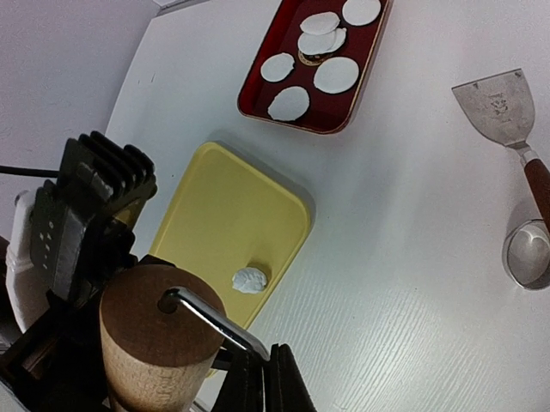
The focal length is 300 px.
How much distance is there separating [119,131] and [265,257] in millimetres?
495

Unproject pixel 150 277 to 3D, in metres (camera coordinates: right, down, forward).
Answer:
(-0.042, 0.025, 0.097)

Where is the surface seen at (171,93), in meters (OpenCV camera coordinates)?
(-0.188, -0.217, 0.523)

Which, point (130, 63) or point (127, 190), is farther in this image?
point (130, 63)

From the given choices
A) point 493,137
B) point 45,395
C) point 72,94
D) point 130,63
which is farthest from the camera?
point 130,63

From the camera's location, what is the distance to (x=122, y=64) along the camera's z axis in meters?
0.65

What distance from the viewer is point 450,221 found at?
0.828ft

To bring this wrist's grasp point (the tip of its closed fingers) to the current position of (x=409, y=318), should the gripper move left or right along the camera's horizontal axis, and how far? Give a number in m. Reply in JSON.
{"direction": "right", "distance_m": 0.139}

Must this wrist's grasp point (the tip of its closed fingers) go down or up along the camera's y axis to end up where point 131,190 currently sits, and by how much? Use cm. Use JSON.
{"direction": "up", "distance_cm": 5.6}

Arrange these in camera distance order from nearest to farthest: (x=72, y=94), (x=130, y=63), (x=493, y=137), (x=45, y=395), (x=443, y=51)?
(x=45, y=395) → (x=493, y=137) → (x=443, y=51) → (x=72, y=94) → (x=130, y=63)

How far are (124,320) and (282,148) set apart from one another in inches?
12.38

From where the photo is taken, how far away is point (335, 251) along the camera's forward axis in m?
0.31

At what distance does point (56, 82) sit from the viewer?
53.0 centimetres

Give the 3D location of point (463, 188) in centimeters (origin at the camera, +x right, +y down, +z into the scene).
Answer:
(19.1, -1.8, 24.8)

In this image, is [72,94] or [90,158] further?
[72,94]

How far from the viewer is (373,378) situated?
0.881ft

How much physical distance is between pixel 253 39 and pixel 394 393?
52.4cm

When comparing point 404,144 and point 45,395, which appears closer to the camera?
point 45,395

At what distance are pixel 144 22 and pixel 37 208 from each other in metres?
0.82

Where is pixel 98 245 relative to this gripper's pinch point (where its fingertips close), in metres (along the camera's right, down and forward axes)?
(-0.055, -0.039, -0.013)

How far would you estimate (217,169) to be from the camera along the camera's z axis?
42.3 centimetres

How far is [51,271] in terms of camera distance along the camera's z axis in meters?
0.07

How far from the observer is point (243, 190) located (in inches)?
15.44

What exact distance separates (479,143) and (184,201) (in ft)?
1.34

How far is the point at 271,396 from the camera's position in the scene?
67mm

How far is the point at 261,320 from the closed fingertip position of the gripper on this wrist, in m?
0.28

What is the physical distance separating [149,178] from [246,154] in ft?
1.03
